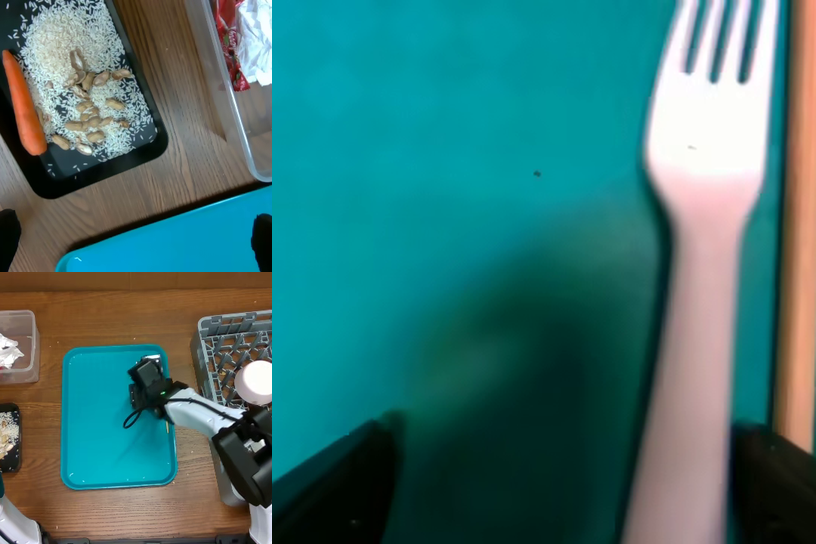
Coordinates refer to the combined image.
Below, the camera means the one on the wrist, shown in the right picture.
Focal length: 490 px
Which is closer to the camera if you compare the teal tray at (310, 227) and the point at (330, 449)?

point at (330, 449)

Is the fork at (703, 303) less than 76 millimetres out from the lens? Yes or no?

No.

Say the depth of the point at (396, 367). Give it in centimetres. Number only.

11

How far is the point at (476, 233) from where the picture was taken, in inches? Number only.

4

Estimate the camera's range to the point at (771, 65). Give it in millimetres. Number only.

103

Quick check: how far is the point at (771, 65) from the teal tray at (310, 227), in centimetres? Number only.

11

